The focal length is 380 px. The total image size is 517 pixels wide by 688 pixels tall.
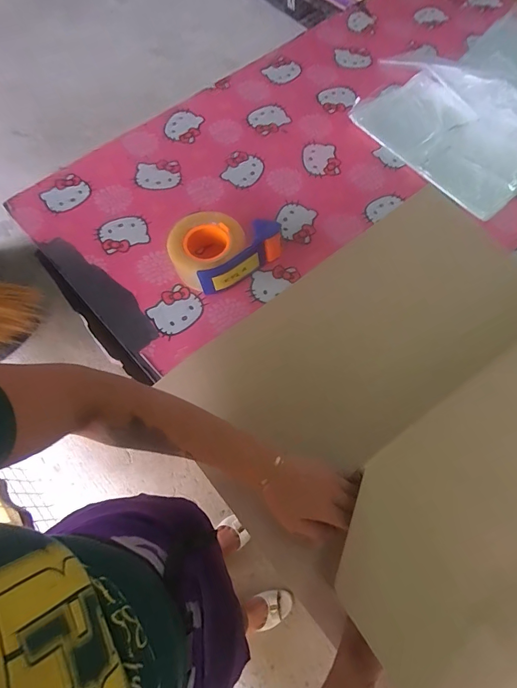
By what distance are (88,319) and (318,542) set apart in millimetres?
481

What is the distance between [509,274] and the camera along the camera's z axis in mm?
608

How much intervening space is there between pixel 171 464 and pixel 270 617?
60.3 centimetres

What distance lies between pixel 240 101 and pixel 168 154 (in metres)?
0.209

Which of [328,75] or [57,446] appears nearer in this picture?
[328,75]

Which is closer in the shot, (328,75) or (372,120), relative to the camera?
(372,120)

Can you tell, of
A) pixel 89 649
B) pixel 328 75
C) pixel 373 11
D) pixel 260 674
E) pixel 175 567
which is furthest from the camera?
pixel 260 674

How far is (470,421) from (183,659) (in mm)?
505

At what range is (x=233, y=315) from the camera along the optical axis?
0.606 meters

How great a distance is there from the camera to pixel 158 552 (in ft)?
1.507

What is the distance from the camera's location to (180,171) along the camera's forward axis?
0.742m

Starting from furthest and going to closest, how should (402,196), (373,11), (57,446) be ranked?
(57,446)
(373,11)
(402,196)

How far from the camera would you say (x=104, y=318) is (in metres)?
0.621

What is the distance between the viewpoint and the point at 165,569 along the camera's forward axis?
1.436 ft

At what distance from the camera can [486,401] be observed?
22.72 inches

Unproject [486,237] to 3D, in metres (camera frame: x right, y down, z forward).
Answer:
(0.400, -0.185, 0.632)

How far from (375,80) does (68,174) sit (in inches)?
26.06

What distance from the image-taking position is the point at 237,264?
23.06 inches

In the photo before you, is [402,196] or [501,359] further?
[402,196]

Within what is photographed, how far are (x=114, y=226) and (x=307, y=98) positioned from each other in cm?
50.3

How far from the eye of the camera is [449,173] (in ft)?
2.277

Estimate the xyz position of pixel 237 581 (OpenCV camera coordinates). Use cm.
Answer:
(-6.6, 78.8, 122.3)

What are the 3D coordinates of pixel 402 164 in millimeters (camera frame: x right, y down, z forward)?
(281, -347, 721)
